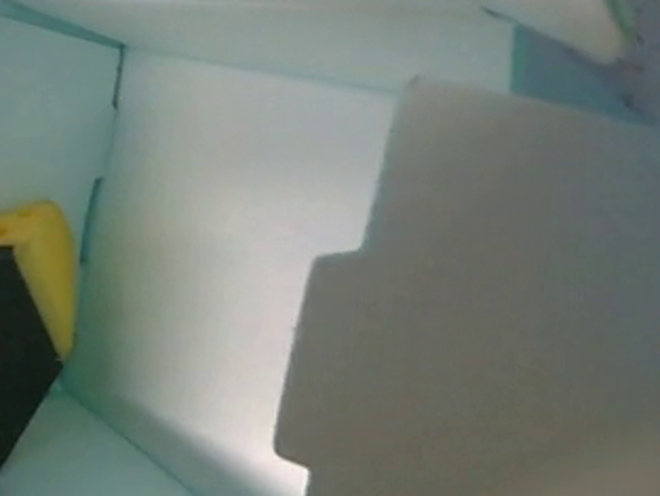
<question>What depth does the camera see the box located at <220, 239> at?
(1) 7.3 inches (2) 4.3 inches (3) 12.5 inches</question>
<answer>(1)</answer>
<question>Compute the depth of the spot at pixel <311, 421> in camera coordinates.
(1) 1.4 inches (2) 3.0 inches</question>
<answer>(2)</answer>
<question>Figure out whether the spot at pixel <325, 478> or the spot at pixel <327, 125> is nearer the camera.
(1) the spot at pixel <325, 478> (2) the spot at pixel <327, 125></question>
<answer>(1)</answer>
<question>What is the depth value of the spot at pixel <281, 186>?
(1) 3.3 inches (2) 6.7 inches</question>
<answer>(2)</answer>
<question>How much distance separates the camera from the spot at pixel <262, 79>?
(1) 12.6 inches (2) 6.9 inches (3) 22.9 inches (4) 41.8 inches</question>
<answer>(2)</answer>
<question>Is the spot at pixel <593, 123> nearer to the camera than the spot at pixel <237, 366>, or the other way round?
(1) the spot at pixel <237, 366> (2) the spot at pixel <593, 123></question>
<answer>(2)</answer>
